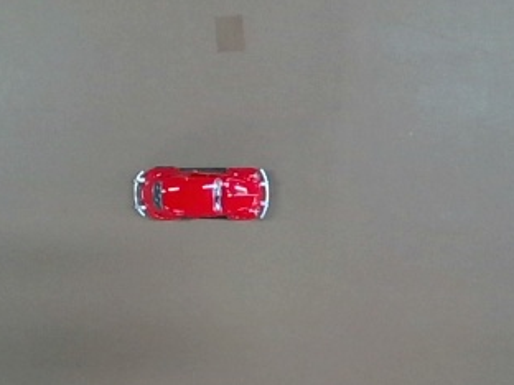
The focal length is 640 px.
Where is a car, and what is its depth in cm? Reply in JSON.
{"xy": [170, 193], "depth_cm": 53.3}
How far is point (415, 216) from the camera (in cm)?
56.3
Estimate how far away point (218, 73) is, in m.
0.545
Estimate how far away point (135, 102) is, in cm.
55.1
